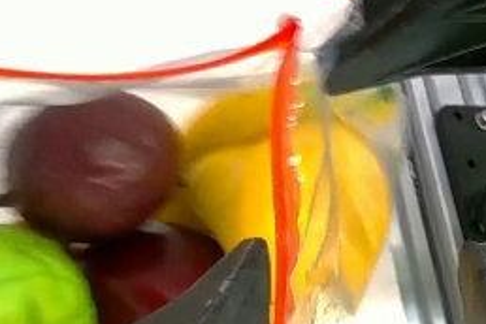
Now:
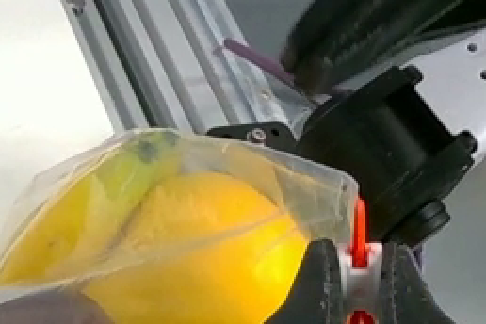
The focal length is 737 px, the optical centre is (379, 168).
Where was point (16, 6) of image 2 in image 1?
out of view
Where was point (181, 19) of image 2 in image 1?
hidden
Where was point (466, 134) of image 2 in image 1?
out of view
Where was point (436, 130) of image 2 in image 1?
out of view
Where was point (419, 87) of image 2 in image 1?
out of view
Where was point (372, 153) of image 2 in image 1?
out of view
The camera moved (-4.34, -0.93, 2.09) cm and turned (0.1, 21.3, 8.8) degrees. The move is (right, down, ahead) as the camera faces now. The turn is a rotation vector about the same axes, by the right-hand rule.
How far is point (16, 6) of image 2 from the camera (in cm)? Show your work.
Same point in image 1: out of view, so can't triangulate
Depth by eye ≈ 47.3 cm
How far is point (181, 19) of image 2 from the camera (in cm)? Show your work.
Same point in image 1: hidden, so can't triangulate
Depth by eye ≈ 55.5 cm
